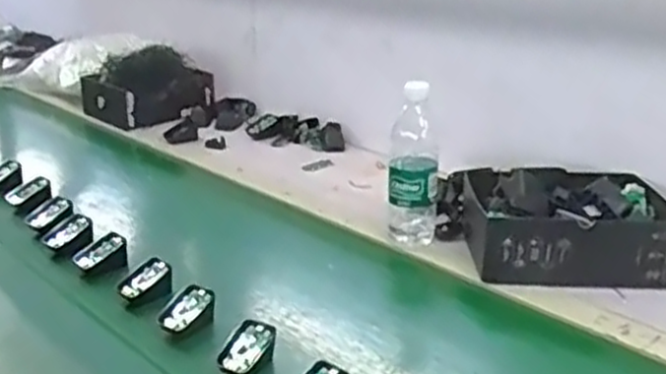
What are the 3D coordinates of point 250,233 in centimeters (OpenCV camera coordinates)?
(-17.2, 9.8, 157.2)

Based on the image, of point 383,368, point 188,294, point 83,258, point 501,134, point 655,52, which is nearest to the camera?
point 383,368

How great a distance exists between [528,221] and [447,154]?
0.660m

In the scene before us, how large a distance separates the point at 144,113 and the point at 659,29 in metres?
1.036

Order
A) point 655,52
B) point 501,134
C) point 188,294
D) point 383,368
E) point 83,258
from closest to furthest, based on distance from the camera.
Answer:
1. point 383,368
2. point 188,294
3. point 83,258
4. point 655,52
5. point 501,134

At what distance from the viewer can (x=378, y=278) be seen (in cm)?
114.1

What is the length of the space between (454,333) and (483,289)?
2.99 inches

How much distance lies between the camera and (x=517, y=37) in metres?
1.556

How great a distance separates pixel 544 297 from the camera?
0.955 m

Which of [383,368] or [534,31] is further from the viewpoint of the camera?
[534,31]

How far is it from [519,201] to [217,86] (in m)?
0.896

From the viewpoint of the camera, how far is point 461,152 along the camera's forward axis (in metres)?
1.614

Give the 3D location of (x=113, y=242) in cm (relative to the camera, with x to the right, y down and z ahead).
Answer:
(-29.6, 7.5, 100.8)

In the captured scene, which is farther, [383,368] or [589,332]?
[589,332]

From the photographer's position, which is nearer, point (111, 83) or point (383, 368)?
point (383, 368)

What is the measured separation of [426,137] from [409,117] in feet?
0.115

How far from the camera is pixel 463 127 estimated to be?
1.628 m

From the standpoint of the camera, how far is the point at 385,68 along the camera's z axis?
1649 mm

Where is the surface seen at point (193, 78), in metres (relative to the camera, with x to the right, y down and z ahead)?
(-0.314, -0.245, 1.698)

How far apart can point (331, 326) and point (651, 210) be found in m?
0.473

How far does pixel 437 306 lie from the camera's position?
107.0cm

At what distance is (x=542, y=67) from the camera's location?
61.37 inches

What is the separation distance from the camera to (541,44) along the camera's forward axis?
5.086ft
